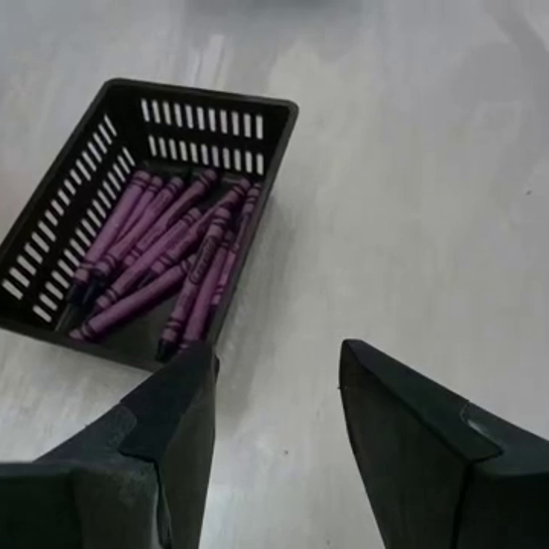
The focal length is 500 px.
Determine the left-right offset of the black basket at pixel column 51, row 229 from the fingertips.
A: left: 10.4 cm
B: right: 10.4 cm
A
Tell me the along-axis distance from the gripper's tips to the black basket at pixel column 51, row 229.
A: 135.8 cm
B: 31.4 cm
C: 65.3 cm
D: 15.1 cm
D
